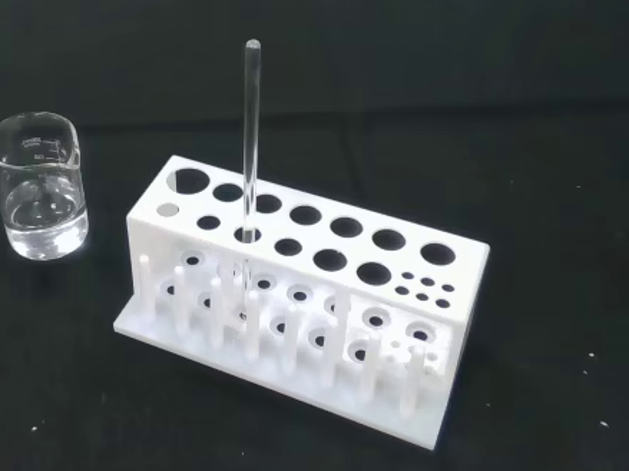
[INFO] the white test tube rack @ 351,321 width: 13.2 cm
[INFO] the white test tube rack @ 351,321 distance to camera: 58.5 cm
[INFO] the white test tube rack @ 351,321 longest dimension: 22.7 cm
